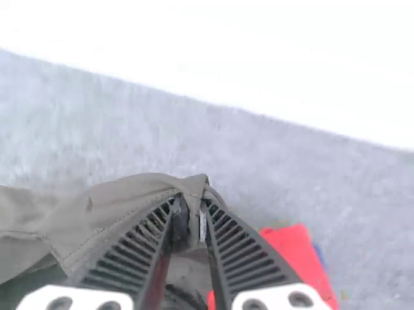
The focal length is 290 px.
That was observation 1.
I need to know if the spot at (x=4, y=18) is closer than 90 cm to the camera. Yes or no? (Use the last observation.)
yes
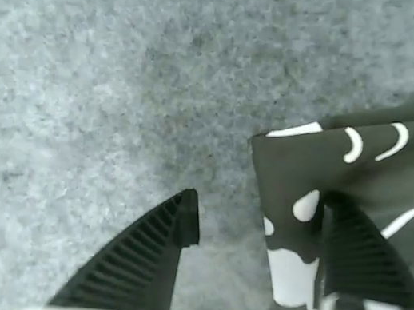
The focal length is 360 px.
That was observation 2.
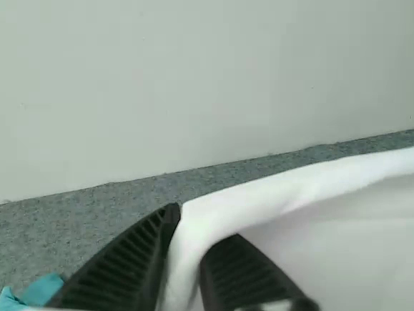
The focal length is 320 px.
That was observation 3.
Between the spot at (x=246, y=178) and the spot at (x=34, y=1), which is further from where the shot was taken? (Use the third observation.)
Farther: the spot at (x=246, y=178)
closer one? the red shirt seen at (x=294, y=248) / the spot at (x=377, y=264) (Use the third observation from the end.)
The red shirt seen at (x=294, y=248) is closer.
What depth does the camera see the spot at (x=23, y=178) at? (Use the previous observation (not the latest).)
Looks like 12.6 cm.
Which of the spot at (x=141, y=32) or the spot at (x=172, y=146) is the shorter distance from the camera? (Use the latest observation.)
the spot at (x=141, y=32)
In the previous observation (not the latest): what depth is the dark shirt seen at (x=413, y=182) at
Somewhere near 10.9 cm.
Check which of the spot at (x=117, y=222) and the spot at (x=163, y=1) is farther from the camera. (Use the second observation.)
The spot at (x=117, y=222) is more distant.
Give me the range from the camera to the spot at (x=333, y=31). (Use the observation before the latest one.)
Roughly 10.9 cm from the viewpoint.
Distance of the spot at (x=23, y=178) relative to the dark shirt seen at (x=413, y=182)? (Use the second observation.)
They're about 12.7 cm apart.
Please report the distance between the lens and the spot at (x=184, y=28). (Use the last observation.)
It's 49.0 cm away.
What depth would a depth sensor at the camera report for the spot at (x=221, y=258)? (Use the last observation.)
Roughly 10.6 cm from the viewpoint.
